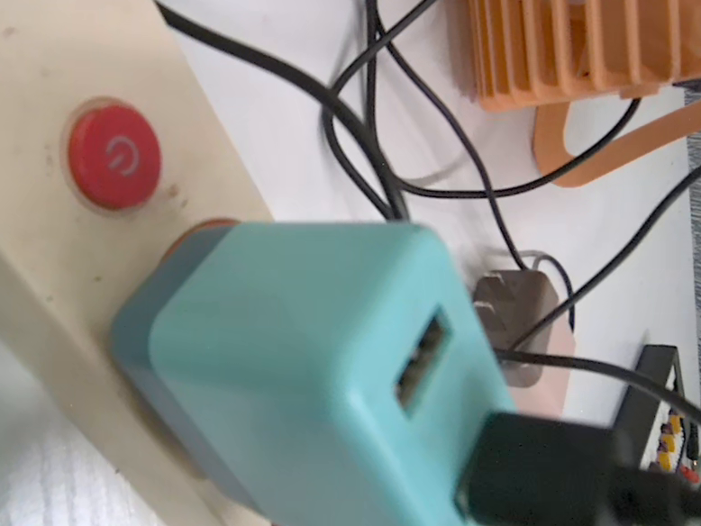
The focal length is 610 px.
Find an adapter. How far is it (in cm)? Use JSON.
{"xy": [298, 343], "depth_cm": 6.4}
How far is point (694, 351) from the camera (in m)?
0.531
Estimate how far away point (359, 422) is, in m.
0.061
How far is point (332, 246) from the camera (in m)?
0.074
